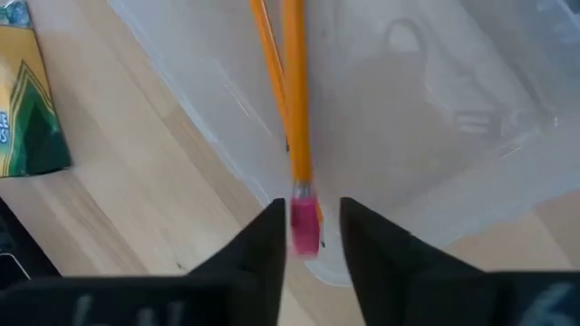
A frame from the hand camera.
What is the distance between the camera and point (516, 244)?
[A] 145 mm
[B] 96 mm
A
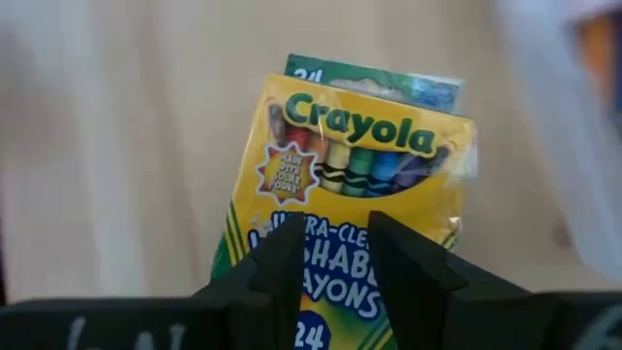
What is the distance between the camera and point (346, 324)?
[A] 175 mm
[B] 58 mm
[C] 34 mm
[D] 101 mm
D
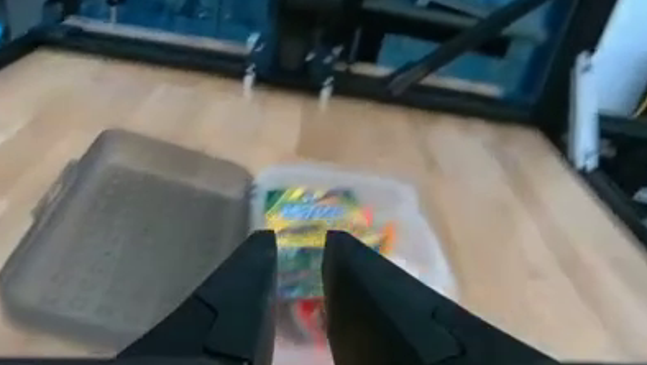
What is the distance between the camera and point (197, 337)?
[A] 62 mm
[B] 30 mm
A
